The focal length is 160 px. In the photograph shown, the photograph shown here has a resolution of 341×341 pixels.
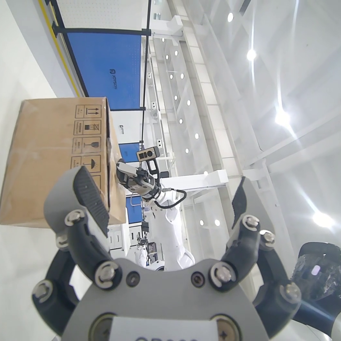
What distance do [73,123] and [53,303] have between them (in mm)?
294

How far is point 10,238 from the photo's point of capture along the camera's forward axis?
0.745ft

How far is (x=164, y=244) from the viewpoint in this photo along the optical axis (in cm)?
51.4

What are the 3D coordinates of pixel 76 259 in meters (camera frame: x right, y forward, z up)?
(-0.043, 0.066, -0.040)

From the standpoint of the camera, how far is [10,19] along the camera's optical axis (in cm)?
23.3

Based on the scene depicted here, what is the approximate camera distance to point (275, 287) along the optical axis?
64 mm

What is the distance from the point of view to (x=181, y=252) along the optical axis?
520mm

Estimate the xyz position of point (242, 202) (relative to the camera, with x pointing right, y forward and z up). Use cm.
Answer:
(4.5, 9.6, -2.0)

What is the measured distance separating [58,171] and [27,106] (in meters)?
0.158

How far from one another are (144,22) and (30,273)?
253.3 centimetres

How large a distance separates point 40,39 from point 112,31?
847mm

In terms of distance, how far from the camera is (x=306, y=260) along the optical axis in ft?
1.637

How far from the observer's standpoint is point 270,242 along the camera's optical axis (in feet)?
0.251

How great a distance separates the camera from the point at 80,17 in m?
1.631

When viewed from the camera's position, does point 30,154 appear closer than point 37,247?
Yes

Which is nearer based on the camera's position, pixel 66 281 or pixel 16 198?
pixel 66 281

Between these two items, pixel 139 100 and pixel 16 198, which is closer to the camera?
pixel 16 198

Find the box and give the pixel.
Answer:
[49,154]
